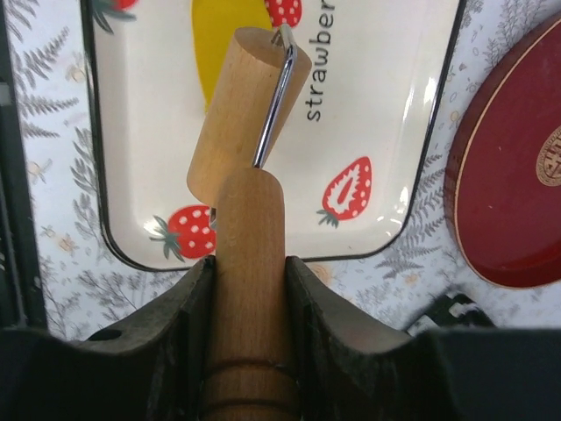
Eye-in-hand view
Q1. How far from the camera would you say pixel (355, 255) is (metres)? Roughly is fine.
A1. 0.36 metres

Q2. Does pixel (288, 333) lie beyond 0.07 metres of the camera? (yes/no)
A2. Yes

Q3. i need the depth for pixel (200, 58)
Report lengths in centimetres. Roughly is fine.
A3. 26 centimetres

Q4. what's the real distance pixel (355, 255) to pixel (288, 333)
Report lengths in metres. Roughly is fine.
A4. 0.25 metres

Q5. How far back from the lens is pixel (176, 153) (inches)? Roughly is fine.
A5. 11 inches

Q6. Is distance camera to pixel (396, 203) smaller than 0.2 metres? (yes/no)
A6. No

